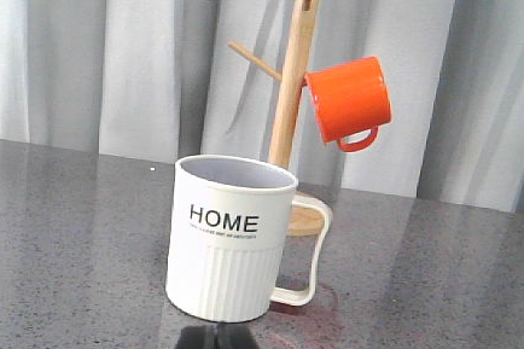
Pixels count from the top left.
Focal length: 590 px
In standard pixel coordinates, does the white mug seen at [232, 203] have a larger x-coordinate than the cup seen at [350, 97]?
no
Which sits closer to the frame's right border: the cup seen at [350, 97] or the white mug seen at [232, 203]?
the cup
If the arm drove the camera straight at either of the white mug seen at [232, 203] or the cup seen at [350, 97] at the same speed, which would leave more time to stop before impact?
the cup
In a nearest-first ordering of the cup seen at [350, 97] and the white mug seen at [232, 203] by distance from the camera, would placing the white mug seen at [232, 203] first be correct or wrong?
correct
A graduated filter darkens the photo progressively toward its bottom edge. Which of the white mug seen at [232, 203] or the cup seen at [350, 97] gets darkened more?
the white mug
